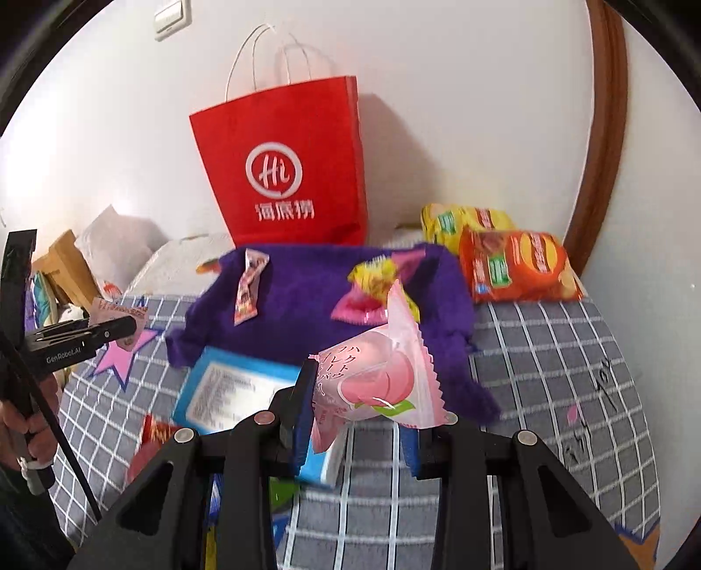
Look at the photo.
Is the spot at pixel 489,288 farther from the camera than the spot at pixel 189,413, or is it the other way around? the spot at pixel 489,288
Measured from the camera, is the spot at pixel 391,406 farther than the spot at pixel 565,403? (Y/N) N
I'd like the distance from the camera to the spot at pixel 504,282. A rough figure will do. 0.31 m
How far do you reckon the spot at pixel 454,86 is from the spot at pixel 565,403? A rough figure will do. 0.47 m
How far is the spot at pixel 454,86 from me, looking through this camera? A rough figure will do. 0.31 m
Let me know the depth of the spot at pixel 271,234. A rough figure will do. 0.41 m
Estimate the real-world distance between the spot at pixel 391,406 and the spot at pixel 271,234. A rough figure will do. 0.39 m
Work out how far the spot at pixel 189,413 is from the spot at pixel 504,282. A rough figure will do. 0.38 m
